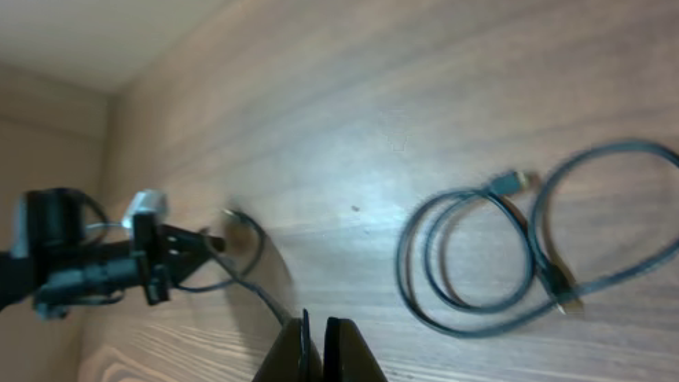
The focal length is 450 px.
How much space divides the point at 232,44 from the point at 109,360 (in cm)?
60.5

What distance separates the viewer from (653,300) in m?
0.282

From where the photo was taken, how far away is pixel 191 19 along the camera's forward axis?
0.741 metres

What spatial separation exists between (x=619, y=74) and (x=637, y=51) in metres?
0.018

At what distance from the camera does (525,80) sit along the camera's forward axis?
1.168 feet

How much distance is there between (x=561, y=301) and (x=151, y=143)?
2.394 ft

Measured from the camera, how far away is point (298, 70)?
0.551 meters

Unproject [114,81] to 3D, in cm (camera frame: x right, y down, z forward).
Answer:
(-49.1, -23.9, 94.3)

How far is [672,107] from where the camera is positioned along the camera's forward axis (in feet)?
0.947

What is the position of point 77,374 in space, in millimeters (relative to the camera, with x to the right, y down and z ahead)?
(-533, 373, 892)

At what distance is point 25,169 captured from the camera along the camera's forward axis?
0.872 metres

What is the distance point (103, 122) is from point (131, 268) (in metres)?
0.652

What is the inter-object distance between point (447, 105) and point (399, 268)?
0.154m

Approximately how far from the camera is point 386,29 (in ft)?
1.517

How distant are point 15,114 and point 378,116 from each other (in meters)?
0.817

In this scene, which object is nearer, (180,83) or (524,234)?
(524,234)

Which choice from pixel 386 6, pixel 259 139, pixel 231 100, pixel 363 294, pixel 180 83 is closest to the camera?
pixel 363 294

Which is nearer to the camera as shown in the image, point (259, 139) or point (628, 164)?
point (628, 164)

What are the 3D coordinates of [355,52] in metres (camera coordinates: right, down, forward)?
(0.017, -0.153, 0.489)

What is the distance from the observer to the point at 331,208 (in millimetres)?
479

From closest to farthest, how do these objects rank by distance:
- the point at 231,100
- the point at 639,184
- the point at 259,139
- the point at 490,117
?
1. the point at 639,184
2. the point at 490,117
3. the point at 259,139
4. the point at 231,100

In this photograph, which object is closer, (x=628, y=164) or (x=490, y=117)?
(x=628, y=164)

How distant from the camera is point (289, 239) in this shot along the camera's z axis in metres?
0.516
